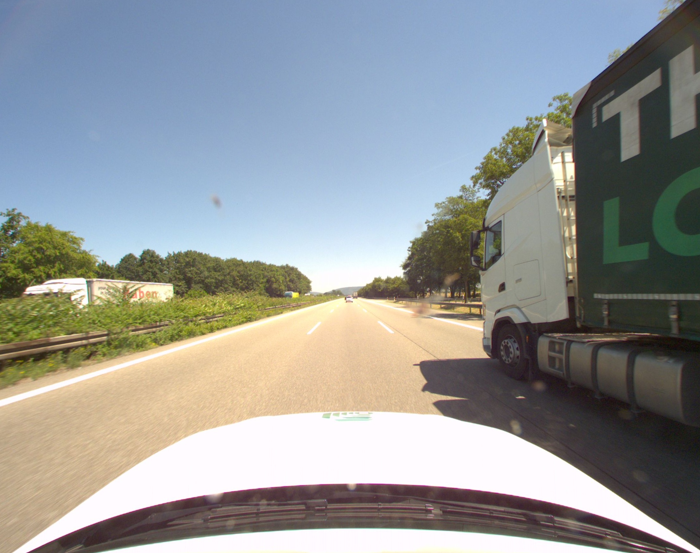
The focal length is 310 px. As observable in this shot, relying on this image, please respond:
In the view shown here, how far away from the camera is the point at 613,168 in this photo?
3.72 metres

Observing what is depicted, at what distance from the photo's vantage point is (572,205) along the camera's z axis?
4.10 meters

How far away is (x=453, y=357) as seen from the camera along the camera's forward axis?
24.8 ft

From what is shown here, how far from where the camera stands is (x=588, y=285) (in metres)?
3.82

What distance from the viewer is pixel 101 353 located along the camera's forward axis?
27.0ft

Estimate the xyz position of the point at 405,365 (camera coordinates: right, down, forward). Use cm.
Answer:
(117, 191, 674)

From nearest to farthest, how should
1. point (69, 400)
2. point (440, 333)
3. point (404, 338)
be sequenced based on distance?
point (69, 400)
point (404, 338)
point (440, 333)

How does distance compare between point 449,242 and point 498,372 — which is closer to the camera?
point 498,372

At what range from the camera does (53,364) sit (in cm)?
655

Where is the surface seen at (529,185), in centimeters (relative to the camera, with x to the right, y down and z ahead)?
(279, -138, 504)

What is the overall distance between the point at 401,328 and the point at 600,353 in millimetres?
10856

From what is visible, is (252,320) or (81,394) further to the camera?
(252,320)

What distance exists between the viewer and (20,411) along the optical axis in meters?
4.18

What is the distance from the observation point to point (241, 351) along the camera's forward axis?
8759mm

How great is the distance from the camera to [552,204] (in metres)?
4.52

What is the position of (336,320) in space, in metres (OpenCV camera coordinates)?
(-0.93, 2.81, 19.95)

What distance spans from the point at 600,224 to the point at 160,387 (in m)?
6.78

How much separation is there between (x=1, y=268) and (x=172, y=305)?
32.1 m

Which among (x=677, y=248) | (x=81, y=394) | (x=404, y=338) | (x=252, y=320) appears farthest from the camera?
(x=252, y=320)

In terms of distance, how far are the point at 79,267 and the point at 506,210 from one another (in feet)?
135

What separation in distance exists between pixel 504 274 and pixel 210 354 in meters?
7.33

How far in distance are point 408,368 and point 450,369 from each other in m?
0.85

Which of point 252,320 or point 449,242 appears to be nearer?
point 252,320
